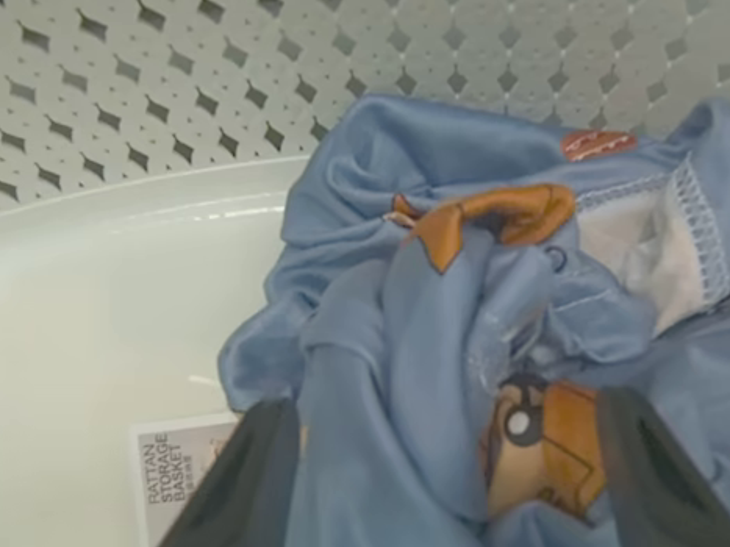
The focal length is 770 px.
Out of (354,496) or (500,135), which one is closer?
(354,496)

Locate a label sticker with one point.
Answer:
(177,475)

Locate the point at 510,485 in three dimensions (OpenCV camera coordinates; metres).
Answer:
(0.025, 0.037, 0.131)

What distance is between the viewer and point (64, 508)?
213 mm

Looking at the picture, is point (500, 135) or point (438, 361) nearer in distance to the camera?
point (438, 361)

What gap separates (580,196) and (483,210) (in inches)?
1.69

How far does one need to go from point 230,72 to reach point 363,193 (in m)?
0.043

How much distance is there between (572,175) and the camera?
0.606ft

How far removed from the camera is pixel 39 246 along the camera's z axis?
22.7 cm

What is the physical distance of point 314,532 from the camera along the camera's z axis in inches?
5.21

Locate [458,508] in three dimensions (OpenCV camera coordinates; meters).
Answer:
(0.016, 0.040, 0.126)

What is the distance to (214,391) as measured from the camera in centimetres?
21.8

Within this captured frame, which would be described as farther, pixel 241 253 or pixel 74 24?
pixel 241 253

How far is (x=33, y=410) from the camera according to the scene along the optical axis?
21.9 cm

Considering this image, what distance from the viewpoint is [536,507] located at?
127mm

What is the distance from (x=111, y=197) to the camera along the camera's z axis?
224 mm

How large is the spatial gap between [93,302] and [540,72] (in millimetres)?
137
